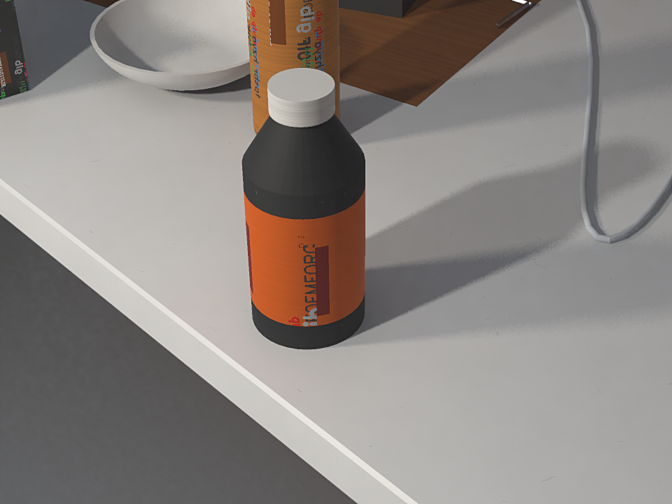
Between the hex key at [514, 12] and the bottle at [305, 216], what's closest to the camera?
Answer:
The bottle.
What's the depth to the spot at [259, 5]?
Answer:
About 70.5 centimetres.
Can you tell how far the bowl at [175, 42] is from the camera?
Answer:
About 86.3 centimetres.
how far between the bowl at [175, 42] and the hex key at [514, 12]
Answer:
About 24.0 centimetres.
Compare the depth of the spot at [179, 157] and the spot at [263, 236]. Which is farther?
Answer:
The spot at [179, 157].
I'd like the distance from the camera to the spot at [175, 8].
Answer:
About 87.6 centimetres.
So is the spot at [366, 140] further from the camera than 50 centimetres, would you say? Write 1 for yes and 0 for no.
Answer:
1
